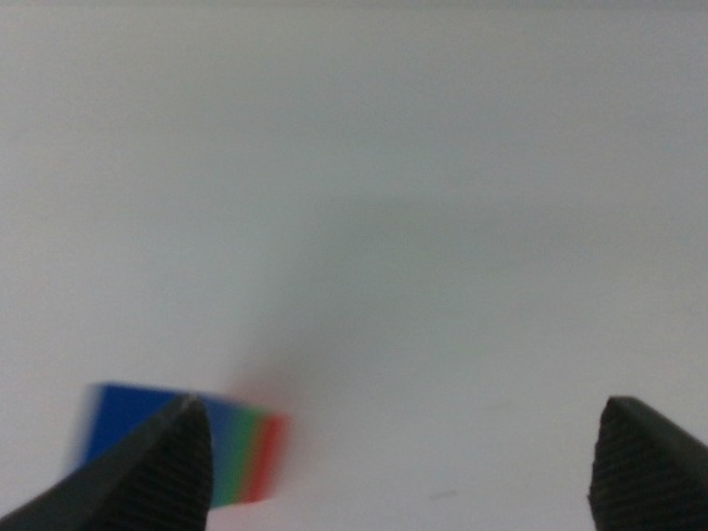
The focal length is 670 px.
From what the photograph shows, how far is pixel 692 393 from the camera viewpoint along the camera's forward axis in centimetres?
41.1

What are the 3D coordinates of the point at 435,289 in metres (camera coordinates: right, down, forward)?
(0.056, 0.017, 0.453)

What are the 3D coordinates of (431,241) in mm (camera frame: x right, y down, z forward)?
(54, -17, 465)

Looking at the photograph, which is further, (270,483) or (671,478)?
(270,483)

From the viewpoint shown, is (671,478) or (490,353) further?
(490,353)

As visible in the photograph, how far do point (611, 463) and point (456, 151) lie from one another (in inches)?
15.57

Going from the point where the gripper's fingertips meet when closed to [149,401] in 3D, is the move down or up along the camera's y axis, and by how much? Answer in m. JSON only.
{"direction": "down", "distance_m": 0.032}

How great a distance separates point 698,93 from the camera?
47.7cm

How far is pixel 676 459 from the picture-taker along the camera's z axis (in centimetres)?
9.2

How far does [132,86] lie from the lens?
517 millimetres

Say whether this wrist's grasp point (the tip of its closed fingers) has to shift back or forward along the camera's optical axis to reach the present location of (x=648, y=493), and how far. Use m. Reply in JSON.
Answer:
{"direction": "back", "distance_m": 0.021}

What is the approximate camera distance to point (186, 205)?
48.5 centimetres

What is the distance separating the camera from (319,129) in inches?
19.84

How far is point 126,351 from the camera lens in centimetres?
45.2

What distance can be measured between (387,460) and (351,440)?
0.026 meters

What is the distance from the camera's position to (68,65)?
1.722ft

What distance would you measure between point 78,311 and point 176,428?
15.69 inches

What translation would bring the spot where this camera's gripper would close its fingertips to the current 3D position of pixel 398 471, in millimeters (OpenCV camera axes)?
(19, 97, 298)

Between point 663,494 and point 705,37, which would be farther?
point 705,37

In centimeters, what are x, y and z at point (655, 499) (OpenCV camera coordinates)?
(4.3, 3.3, 9.5)

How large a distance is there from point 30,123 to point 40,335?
0.545ft

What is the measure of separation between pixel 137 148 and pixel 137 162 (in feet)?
0.039

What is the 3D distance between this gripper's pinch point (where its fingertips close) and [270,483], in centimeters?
32.5

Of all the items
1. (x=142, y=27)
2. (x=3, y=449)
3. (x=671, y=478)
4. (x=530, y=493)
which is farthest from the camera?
(x=142, y=27)

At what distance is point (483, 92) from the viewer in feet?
1.636

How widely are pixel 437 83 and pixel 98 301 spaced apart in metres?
0.293

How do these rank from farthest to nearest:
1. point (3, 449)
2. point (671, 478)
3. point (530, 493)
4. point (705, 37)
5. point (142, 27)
point (142, 27), point (705, 37), point (3, 449), point (530, 493), point (671, 478)
